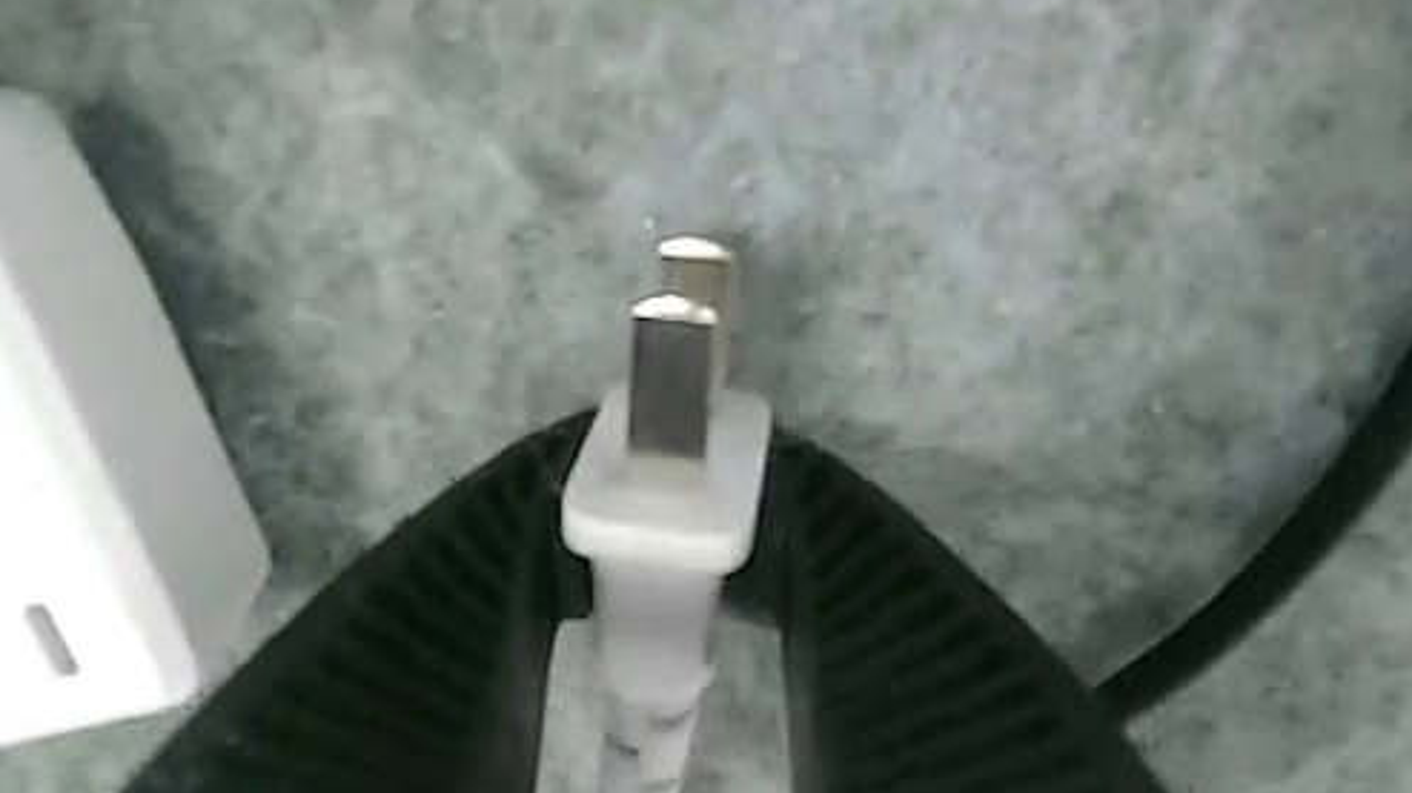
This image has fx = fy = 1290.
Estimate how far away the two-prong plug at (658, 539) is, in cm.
10.3
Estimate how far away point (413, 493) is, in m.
0.121
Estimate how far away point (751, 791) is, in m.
0.137
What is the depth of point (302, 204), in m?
0.109
